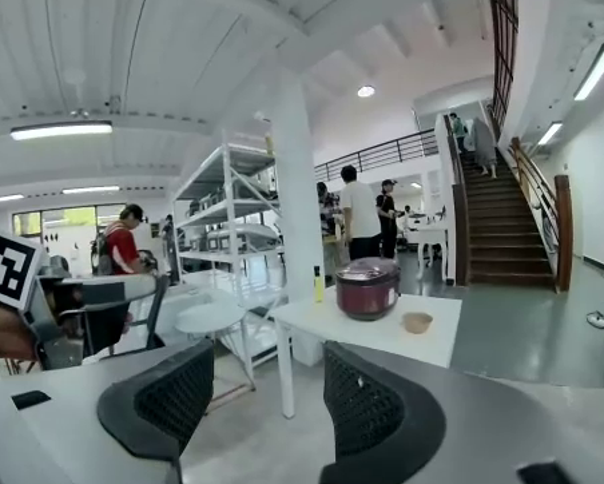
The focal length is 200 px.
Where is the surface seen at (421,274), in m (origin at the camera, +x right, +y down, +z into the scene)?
(1.834, 0.484, 2.936)

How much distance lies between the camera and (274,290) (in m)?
1.868

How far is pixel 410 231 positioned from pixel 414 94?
460.4 centimetres

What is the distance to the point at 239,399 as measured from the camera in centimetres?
120.0

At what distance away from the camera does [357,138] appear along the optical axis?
7.225 m

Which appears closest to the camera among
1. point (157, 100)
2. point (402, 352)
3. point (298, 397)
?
point (402, 352)

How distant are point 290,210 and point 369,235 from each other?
1275 millimetres

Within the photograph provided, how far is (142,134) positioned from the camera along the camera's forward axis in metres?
2.277

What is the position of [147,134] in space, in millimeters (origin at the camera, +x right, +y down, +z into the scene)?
(-2312, -1716, 2338)

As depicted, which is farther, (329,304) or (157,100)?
(157,100)

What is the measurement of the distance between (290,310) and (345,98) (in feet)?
28.619

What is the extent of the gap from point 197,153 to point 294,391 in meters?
3.755

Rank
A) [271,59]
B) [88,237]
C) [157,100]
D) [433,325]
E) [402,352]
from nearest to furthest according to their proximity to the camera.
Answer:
1. [402,352]
2. [433,325]
3. [271,59]
4. [157,100]
5. [88,237]

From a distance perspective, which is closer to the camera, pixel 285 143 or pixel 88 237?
pixel 285 143

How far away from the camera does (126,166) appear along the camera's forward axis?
305.5 centimetres

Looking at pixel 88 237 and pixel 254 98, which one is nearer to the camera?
pixel 254 98

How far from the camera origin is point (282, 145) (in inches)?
61.91

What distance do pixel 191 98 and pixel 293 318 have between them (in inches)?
102.65

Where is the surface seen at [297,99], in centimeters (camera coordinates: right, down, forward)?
(0.0, -125.3, 158.3)

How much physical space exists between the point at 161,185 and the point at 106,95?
3.976 metres

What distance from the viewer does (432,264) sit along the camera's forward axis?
12.171 feet

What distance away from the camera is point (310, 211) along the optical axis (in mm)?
1638

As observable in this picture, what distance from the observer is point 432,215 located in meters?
5.575
